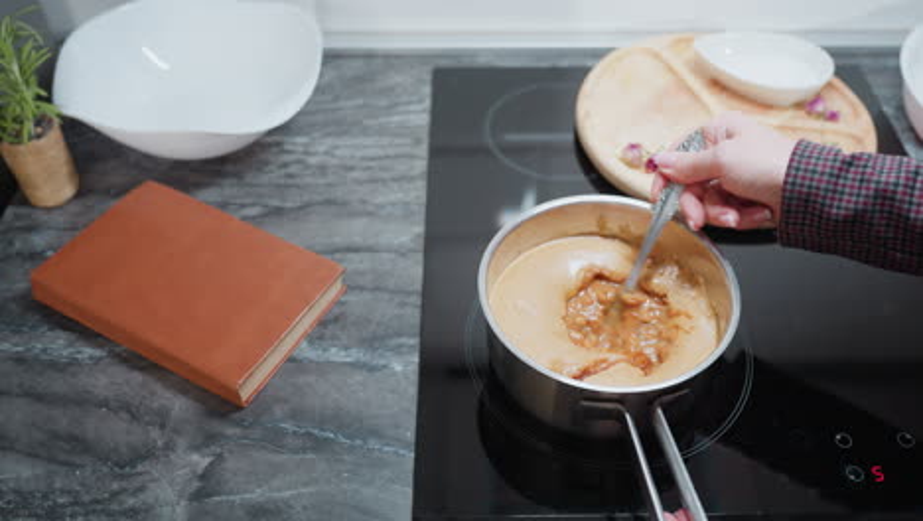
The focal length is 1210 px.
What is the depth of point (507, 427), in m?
0.803
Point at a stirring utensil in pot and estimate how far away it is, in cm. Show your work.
Pixel: (657, 223)
Edge pixels: (614, 318), (701, 129)
Size in pixels = √((701 − 614)² + (318 − 129)²) = 208 px
True size ≈ 14.2 cm
Distance = focal length × true size / size in pixels = 1210 × 14.2 / 208 = 82.6 cm
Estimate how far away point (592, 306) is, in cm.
84.3
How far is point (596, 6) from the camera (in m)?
1.096
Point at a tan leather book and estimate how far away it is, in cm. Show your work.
Pixel: (190, 289)
Edge pixels: (52, 257), (320, 316)
Size in pixels = √((320 − 52)² + (316 − 257)²) = 274 px
True size ≈ 19.0 cm
Distance = focal length × true size / size in pixels = 1210 × 19.0 / 274 = 83.9 cm
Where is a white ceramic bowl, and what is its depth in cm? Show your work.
Pixel: (766, 66)
Edge pixels: (697, 52), (829, 77)
Size in pixels = √((829 − 697)² + (77 − 52)²) = 134 px
True size ≈ 11.4 cm
Distance = focal length × true size / size in pixels = 1210 × 11.4 / 134 = 102.9 cm
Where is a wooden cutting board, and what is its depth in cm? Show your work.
Pixel: (683, 105)
Edge pixels: (576, 105), (868, 117)
Size in pixels = √((868 − 576)² + (117 − 105)²) = 292 px
True size ≈ 24.2 cm
Distance = focal length × true size / size in pixels = 1210 × 24.2 / 292 = 100.3 cm
